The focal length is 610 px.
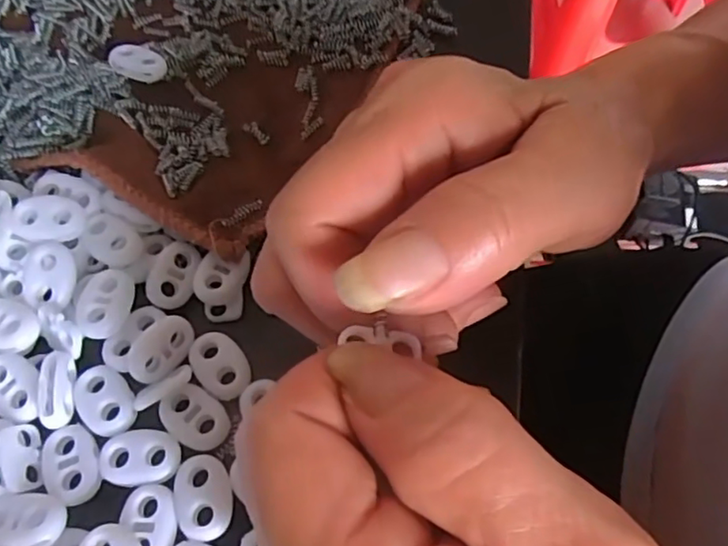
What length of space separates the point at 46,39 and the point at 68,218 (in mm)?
103

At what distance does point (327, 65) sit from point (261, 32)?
0.112 feet

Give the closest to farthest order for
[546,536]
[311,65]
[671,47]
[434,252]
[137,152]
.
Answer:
[546,536]
[434,252]
[671,47]
[137,152]
[311,65]

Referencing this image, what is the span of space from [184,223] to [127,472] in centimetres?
7.7

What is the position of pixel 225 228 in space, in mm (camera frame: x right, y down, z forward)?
(-45, -15, 199)

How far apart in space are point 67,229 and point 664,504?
0.266m

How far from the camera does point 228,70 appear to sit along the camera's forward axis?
24.7 centimetres

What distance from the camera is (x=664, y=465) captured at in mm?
284

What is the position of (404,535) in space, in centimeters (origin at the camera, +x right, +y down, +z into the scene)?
(0.7, 4.3, 10.1)

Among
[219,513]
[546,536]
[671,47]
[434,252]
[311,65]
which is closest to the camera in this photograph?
[546,536]

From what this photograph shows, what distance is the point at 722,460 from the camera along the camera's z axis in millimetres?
257

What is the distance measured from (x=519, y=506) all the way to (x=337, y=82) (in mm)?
190

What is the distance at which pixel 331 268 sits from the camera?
13.0 cm

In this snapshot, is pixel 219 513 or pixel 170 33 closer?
pixel 219 513

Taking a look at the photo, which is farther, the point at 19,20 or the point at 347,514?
the point at 19,20

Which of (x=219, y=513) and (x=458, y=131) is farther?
(x=219, y=513)

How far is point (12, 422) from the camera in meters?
0.177

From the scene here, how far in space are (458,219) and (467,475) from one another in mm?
49

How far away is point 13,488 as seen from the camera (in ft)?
0.551

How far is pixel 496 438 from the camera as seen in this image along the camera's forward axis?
0.100 meters

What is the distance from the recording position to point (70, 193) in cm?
20.6

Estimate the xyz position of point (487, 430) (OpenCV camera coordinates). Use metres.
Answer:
(0.020, 0.026, 0.100)

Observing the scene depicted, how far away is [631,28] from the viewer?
1431 mm
